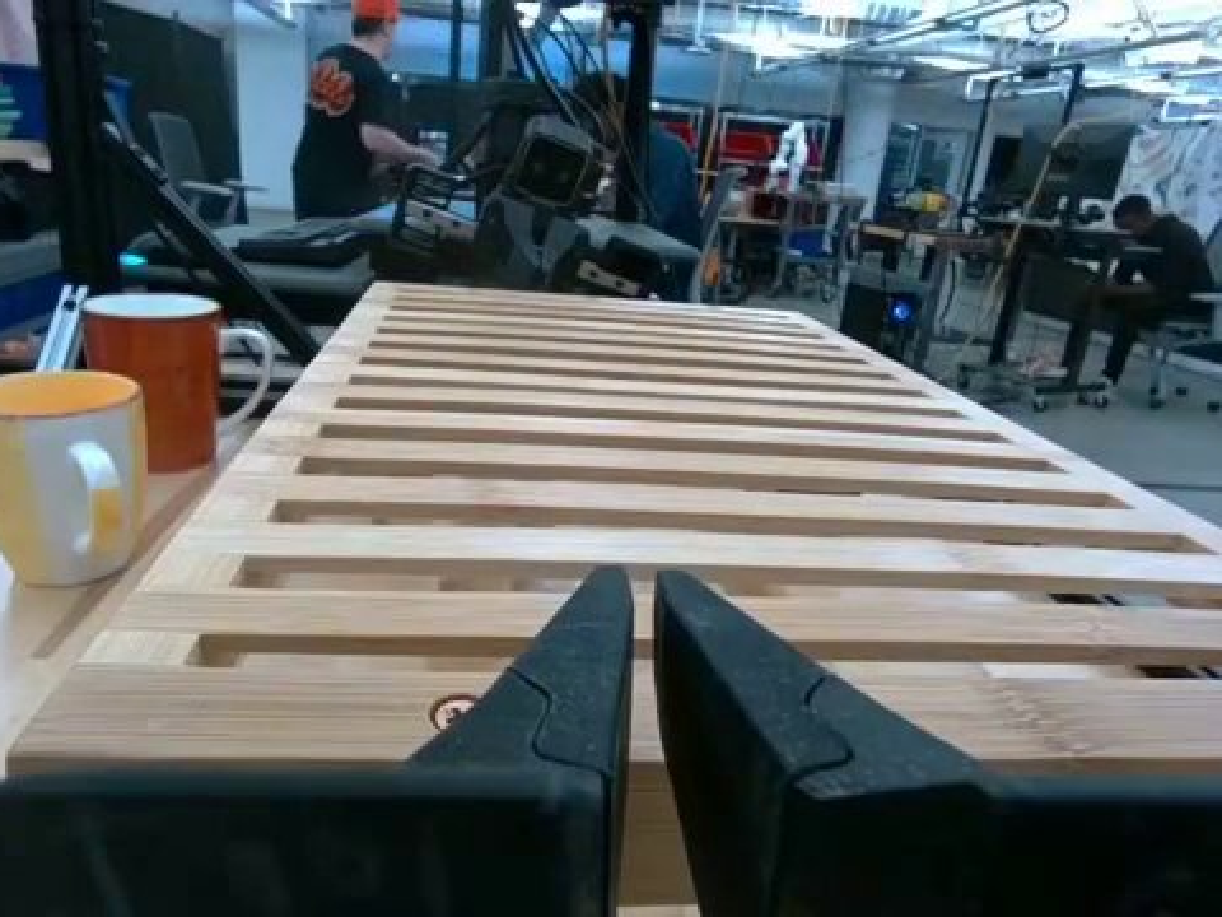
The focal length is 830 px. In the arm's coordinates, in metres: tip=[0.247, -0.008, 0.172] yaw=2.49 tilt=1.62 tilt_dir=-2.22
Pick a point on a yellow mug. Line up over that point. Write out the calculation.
Yellow mug: pixel (54, 434)
Where the gripper would land: (627, 750)
Offset right in the image ≈ -0.266 m
Offset up in the image ≈ 0.304 m
Image right, in the arm's axes = (cos(yaw), sin(yaw)) = (cos(2.49), sin(2.49)) = (-0.795, 0.606)
Image up, in the arm's axes = (-sin(yaw), cos(yaw)) = (-0.606, -0.795)
Move = offset right · image right + offset up · image up = -0.266 · (-0.795, 0.606) + 0.304 · (-0.606, -0.795) = (0.027, -0.403) m
Goal = tip + move = (0.247, -0.008) + (0.027, -0.403) = (0.274, -0.411) m
Distance to move = √(0.027² + (-0.403)²) = 0.404 m
Lined up already (within 0.02 m)? 0.404 ≥ 0.02, so no
